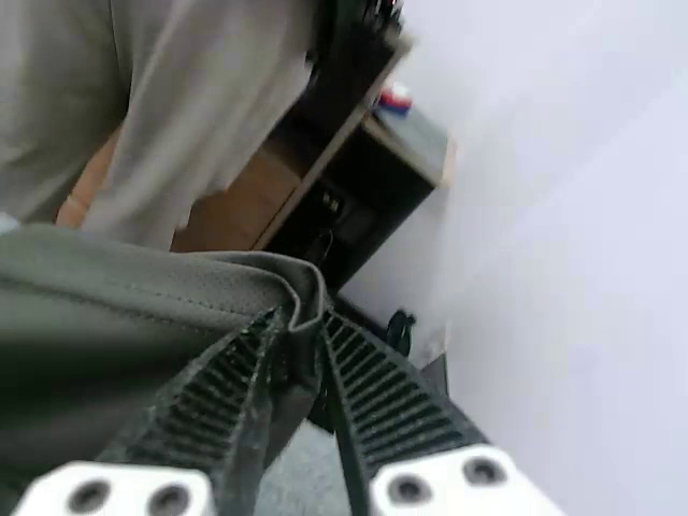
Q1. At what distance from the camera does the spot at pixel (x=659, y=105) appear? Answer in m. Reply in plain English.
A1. Close to 1.055 m.

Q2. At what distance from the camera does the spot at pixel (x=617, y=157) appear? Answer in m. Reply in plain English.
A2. Close to 1.090 m.

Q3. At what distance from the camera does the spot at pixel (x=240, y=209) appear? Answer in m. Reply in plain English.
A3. Close to 1.000 m.

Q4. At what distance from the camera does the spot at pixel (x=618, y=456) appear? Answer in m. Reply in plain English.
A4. Close to 0.697 m.

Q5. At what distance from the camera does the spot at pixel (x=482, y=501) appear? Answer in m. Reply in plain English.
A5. Close to 0.071 m.

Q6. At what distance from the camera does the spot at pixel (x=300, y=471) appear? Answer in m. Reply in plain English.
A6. Close to 0.366 m.

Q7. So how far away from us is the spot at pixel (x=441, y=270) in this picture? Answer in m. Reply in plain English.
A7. About 1.450 m.

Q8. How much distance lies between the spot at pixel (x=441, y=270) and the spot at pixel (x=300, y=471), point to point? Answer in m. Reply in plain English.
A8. ~1.139 m

